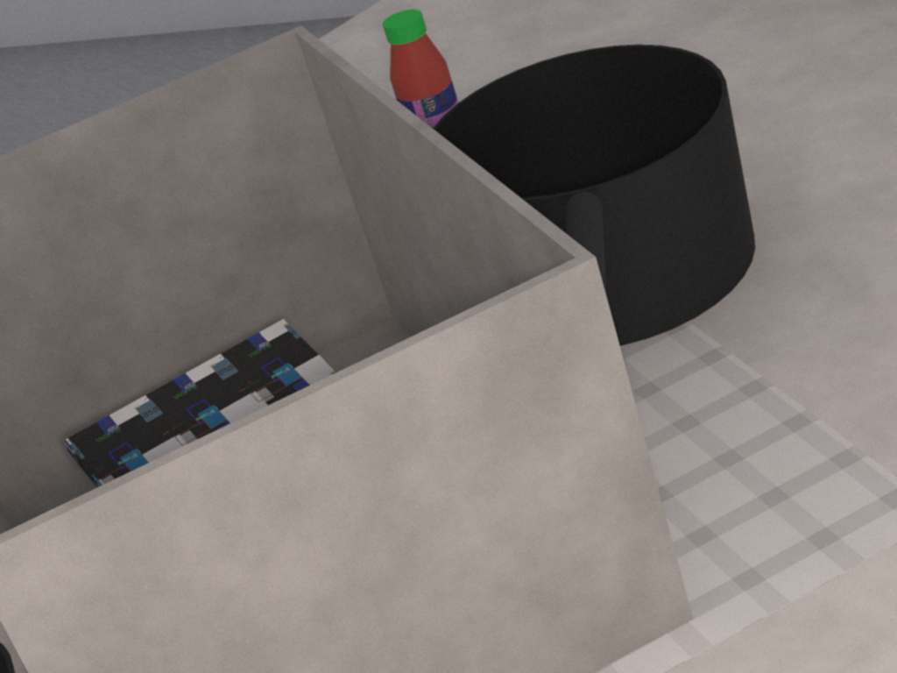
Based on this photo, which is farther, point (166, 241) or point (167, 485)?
point (166, 241)

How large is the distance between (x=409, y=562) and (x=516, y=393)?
9.3 centimetres

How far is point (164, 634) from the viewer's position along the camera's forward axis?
2.690 ft

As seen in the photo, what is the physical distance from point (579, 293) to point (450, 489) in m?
0.107

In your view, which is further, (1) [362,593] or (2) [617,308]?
(2) [617,308]

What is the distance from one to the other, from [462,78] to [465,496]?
2.543 ft

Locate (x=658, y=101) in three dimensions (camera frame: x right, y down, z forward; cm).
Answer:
(14.3, -16.1, 127.1)

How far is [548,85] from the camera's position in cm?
128.3

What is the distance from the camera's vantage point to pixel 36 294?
1157 millimetres

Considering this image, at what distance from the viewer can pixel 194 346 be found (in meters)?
1.215

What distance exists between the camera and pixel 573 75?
128.0 centimetres

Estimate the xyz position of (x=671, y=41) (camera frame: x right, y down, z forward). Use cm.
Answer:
(18.3, -24.1, 152.2)

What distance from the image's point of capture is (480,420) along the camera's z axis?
33.14 inches

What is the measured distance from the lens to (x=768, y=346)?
112.7cm

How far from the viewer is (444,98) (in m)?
1.364

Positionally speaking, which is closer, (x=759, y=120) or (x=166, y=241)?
(x=166, y=241)

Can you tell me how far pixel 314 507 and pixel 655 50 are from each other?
0.538 m
